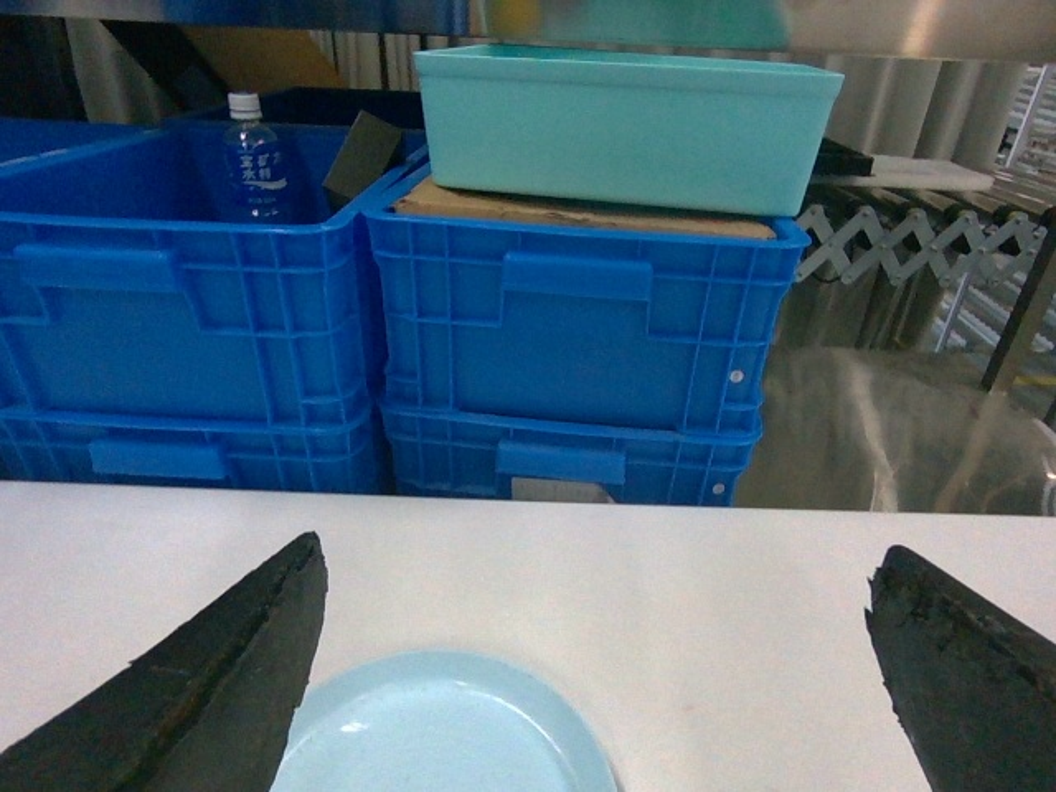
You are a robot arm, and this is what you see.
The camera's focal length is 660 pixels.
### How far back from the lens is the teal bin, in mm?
494

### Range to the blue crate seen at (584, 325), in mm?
493

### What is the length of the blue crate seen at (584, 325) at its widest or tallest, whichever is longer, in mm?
288

